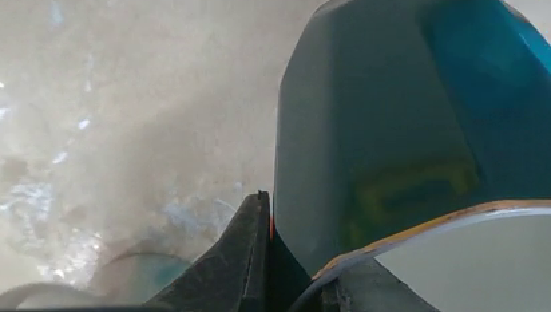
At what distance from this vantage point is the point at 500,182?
0.319ft

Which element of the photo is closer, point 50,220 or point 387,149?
point 387,149

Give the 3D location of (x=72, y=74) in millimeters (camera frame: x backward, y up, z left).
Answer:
(-264, 37, 91)

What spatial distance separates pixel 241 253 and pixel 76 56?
0.617 ft

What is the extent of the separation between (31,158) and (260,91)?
11.5cm

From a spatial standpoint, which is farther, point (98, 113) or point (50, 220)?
point (50, 220)

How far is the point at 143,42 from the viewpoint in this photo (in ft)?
0.844

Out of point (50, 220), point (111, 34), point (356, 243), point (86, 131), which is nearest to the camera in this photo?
point (356, 243)

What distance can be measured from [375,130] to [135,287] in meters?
0.219

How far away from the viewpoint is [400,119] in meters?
0.114

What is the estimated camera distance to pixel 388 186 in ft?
0.341

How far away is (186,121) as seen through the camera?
0.275 meters

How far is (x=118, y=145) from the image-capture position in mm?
280

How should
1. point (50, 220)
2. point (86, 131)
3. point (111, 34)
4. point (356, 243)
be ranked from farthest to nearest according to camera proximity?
point (50, 220), point (86, 131), point (111, 34), point (356, 243)

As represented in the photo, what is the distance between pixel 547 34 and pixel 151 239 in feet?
0.716

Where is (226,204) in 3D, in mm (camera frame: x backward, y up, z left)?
(-296, -24, 24)

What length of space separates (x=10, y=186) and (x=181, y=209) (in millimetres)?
84

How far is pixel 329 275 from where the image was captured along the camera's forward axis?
0.325 ft

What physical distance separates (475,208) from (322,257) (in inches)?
1.07

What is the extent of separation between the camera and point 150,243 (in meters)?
0.307

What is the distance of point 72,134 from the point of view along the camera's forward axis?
0.278m

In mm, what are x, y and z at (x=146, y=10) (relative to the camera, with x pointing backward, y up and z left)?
(-250, 63, 55)
